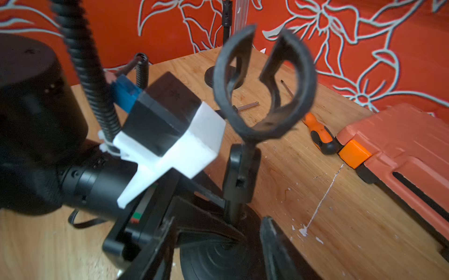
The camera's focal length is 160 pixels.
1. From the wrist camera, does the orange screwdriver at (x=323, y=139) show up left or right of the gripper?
right
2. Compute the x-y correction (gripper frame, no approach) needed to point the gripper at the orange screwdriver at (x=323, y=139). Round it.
0.19 m to the right; 0.05 m down
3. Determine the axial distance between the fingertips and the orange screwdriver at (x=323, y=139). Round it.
~0.20 m
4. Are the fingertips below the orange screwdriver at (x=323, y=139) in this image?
yes
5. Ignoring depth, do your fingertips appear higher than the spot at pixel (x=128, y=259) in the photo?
yes
